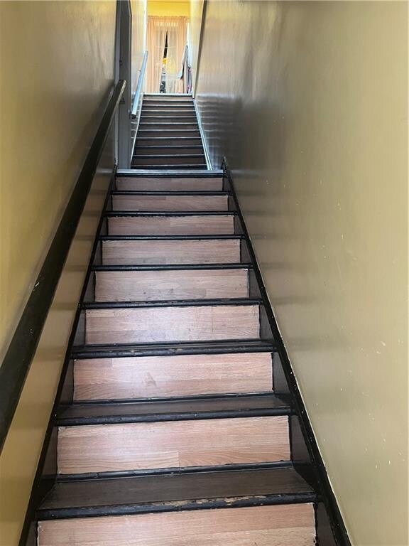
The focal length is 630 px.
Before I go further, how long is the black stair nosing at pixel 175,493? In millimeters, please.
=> About 864 mm
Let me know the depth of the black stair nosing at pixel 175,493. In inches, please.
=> About 80.8 in
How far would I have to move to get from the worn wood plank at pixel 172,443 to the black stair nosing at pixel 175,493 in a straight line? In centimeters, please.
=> About 17.1 cm
